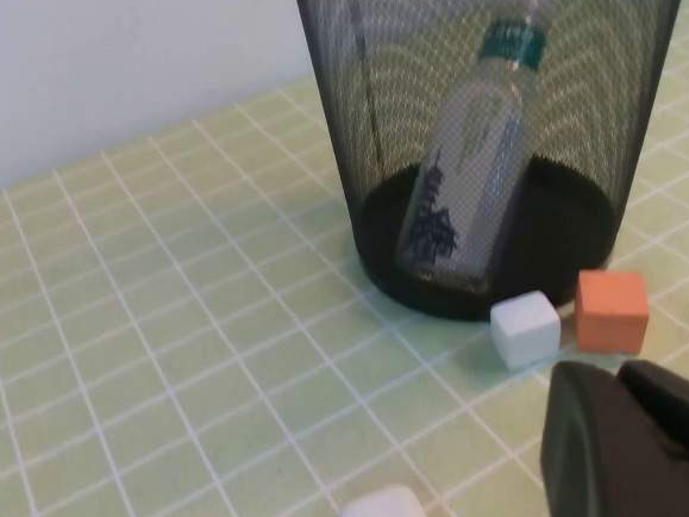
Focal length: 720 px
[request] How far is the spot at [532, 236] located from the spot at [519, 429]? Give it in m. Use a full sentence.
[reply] The Euclidean distance from the spot at [532, 236] to the spot at [519, 429] measures 0.145 meters.
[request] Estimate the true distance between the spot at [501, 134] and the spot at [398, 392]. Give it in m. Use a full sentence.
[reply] The segment joining the spot at [501, 134] and the spot at [398, 392] has a length of 0.169 meters.
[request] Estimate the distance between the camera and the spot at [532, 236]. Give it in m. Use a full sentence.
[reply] The z-distance from the camera to the spot at [532, 236] is 0.499 meters.
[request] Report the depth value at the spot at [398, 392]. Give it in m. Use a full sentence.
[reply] In this image, the depth of the spot at [398, 392] is roughly 0.441 meters.
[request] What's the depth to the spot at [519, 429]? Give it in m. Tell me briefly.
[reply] The spot at [519, 429] sits 0.412 meters from the camera.
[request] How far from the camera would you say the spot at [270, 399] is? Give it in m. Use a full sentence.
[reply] In this image, the depth of the spot at [270, 399] is roughly 0.448 meters.
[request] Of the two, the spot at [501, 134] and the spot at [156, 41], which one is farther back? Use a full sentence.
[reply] Between the spot at [156, 41] and the spot at [501, 134], the one that lies farther from the camera is the spot at [156, 41].
